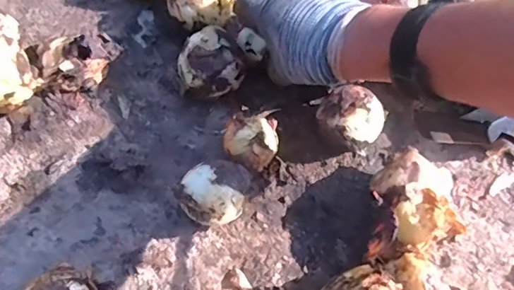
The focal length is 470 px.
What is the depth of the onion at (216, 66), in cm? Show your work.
Edges: (211, 24), (211, 98)
Actual size ≈ 7.5 cm
Size in pixels = 98 - 24 = 74 px
Depth = focal length * actual size / size in pixels = 470 * 7.5 / 74 = 47.6 cm
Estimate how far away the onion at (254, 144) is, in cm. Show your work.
Edges: (258, 113), (258, 172)
Actual size ≈ 5.7 cm
Size in pixels = 172 - 113 = 59 px
Depth = focal length * actual size / size in pixels = 470 * 5.7 / 59 = 45.4 cm
